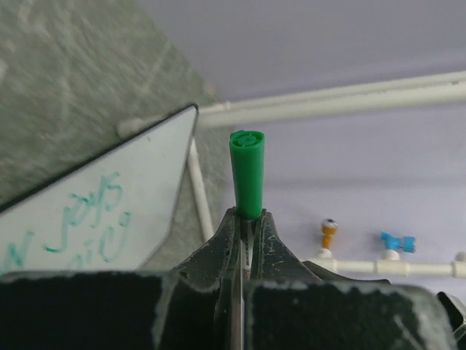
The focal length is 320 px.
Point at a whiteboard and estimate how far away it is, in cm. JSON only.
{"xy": [90, 224], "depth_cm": 34.1}
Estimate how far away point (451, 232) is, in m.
0.77
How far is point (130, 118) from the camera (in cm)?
60.2
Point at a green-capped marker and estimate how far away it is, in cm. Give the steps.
Position in the image: (247, 144)
Edge pixels: (233, 175), (262, 175)
Apparent size = 262 - 233 = 29 px
Real size ≈ 1.0 cm
Distance = focal length * real size / apparent size = 320 * 1.0 / 29 = 11.0 cm
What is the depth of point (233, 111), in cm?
48.9
